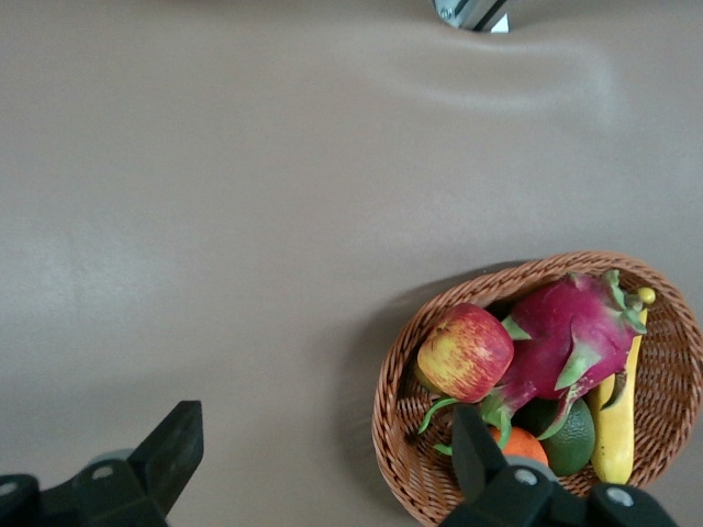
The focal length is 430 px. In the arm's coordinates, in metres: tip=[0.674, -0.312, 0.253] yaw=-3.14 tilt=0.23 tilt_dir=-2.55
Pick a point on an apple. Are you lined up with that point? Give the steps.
Apple: pixel (465, 356)
Going straight down, the gripper lands at: (295, 343)
Error right in the picture ≈ 0.116 m
Error up in the picture ≈ 0.002 m
Picture right, in the arm's axes = (cos(yaw), sin(yaw)) = (cos(-3.14), sin(-3.14)) = (-1.000, -0.002)
Picture up, in the arm's axes = (-sin(yaw), cos(yaw)) = (0.002, -1.000)
Move = error right × picture right + error up × picture up = 0.116 × (-1.000, -0.002) + 0.002 × (0.002, -1.000) = (-0.116, -0.002) m
Target = tip + move = (0.674, -0.312) + (-0.116, -0.002) = (0.558, -0.314) m
Distance to move = √((-0.116)² + (-0.002)²) = 0.116 m
Lined up (within 0.02 m)? 0.116 ≥ 0.02, so no
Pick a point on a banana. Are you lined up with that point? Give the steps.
Banana: pixel (613, 422)
Going straight down, the gripper lands at: (295, 343)
Error right in the picture ≈ 0.292 m
Error up in the picture ≈ -0.078 m
Picture right, in the arm's axes = (cos(yaw), sin(yaw)) = (cos(-3.14), sin(-3.14)) = (-1.000, -0.002)
Picture up, in the arm's axes = (-sin(yaw), cos(yaw)) = (0.002, -1.000)
Move = error right × picture right + error up × picture up = 0.292 × (-1.000, -0.002) + (-0.078) × (0.002, -1.000) = (-0.292, 0.077) m
Target = tip + move = (0.674, -0.312) + (-0.292, 0.077) = (0.382, -0.235) m
Distance to move = √((-0.292)² + 0.077²) = 0.302 m
Lined up (within 0.02 m)? 0.302 ≥ 0.02, so no
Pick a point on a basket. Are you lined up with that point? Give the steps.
Basket: pixel (419, 474)
Going straight down, the gripper lands at: (295, 343)
Error right in the picture ≈ 0.110 m
Error up in the picture ≈ -0.121 m
Picture right, in the arm's axes = (cos(yaw), sin(yaw)) = (cos(-3.14), sin(-3.14)) = (-1.000, -0.002)
Picture up, in the arm's axes = (-sin(yaw), cos(yaw)) = (0.002, -1.000)
Move = error right × picture right + error up × picture up = 0.110 × (-1.000, -0.002) + (-0.121) × (0.002, -1.000) = (-0.110, 0.121) m
Target = tip + move = (0.674, -0.312) + (-0.110, 0.121) = (0.564, -0.191) m
Distance to move = √((-0.110)² + 0.121²) = 0.164 m
Lined up (within 0.02 m)? 0.164 ≥ 0.02, so no
